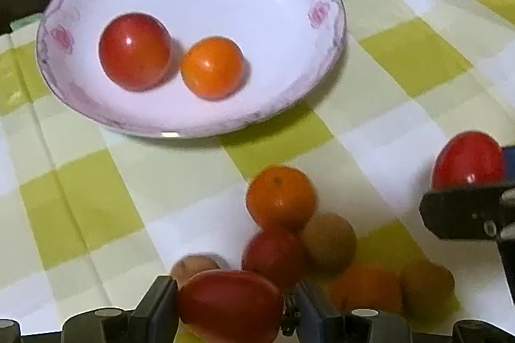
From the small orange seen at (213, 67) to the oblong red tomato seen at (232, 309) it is 16 centimeters.
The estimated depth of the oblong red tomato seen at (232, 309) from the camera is 14 centimeters.
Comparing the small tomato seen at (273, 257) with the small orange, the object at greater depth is the small orange.
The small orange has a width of 4 centimeters.
